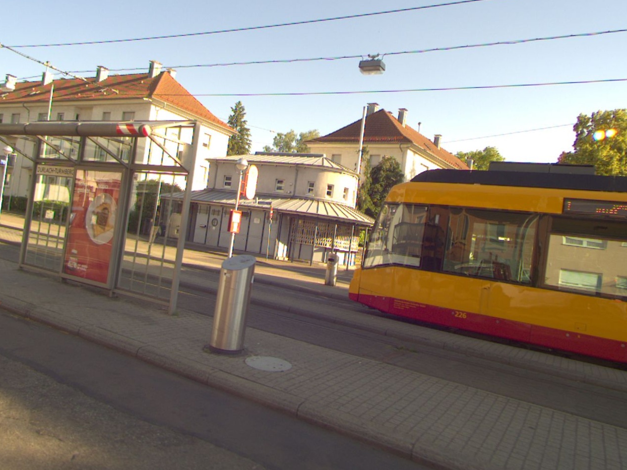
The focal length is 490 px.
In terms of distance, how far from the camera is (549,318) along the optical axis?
8.87 metres

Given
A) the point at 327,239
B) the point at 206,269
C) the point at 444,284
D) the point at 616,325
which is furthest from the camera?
the point at 327,239

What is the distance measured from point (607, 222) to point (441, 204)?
281cm

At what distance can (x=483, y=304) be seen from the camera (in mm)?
9366

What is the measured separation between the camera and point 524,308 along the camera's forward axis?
29.7ft

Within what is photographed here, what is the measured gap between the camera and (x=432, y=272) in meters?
9.90

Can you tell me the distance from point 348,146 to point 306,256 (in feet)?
64.1

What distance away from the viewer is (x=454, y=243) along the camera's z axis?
12.1 m

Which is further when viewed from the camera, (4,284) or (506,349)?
(506,349)

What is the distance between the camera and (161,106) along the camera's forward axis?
3868 cm

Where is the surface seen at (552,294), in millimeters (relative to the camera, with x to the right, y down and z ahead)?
(4180, 1008, 8856)

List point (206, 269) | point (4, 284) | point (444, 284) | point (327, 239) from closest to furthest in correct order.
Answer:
point (4, 284) < point (444, 284) < point (206, 269) < point (327, 239)

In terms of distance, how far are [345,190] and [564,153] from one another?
1997 centimetres

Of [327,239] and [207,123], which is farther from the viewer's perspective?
[207,123]

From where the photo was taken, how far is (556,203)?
29.5 ft

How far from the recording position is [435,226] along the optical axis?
998cm

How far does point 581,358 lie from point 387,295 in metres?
3.59

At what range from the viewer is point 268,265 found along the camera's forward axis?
77.8 ft

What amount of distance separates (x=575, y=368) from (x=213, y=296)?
21.9 feet

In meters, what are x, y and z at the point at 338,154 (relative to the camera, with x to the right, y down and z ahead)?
(2.27, -7.13, 45.46)

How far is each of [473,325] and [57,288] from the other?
7.40 m

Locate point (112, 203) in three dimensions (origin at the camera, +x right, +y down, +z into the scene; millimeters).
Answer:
(-3234, -488, 7709)

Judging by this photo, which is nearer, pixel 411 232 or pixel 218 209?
pixel 411 232
